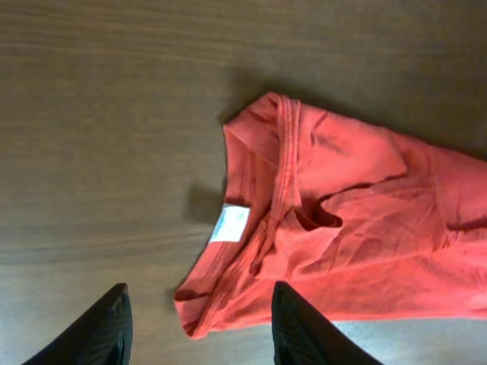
Compute the distance along the gripper's forward axis from the finger tips to the white care label. (Unit: cm) Spell it out.
Eighteen centimetres.
left or right to line up w/ the white care label?
Right.
